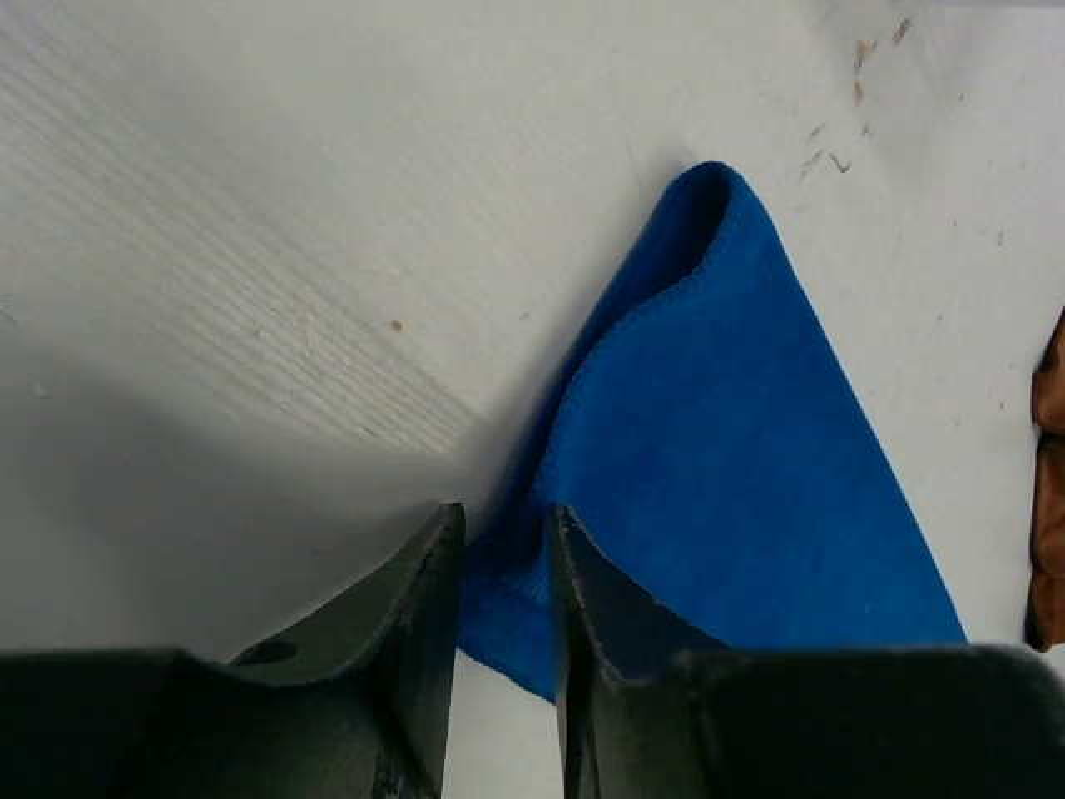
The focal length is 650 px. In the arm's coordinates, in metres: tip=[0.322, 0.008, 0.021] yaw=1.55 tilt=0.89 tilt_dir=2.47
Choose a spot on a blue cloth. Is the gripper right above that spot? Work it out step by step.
Blue cloth: pixel (708, 441)
Going straight down, the gripper lands at: (474, 496)
Offset right in the image ≈ 0.080 m
Offset up in the image ≈ 0.005 m
Image right, in the arm's axes = (cos(yaw), sin(yaw)) = (cos(1.55), sin(1.55)) = (0.021, 1.000)
Image up, in the arm's axes = (-sin(yaw), cos(yaw)) = (-1.000, 0.021)
Move = offset right * image right + offset up * image up = 0.080 * (0.021, 1.000) + 0.005 * (-1.000, 0.021) = (-0.003, 0.080) m
Target = tip + move = (0.322, 0.008) + (-0.003, 0.080) = (0.319, 0.088) m
Distance to move = sqrt((-0.003)^2 + 0.080^2) = 0.080 m
Lined up (within 0.02 m)? 0.080 >= 0.02, so no
